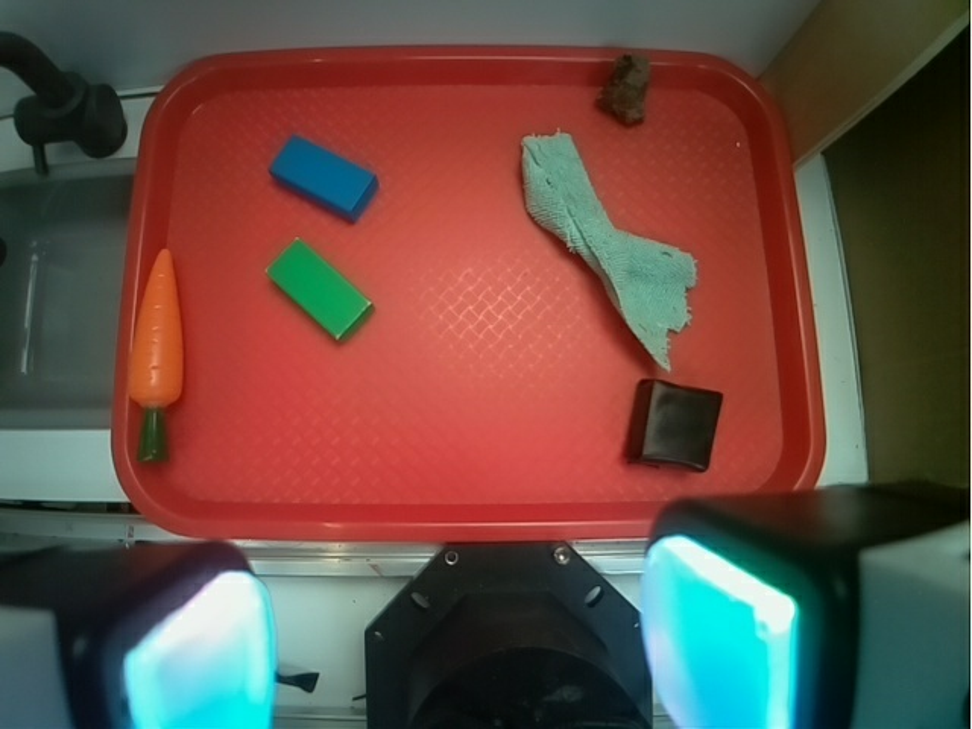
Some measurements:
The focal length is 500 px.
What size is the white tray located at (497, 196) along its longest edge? Not visible.
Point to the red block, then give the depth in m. Not in this picture.
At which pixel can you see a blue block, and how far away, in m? (324, 176), 0.298m
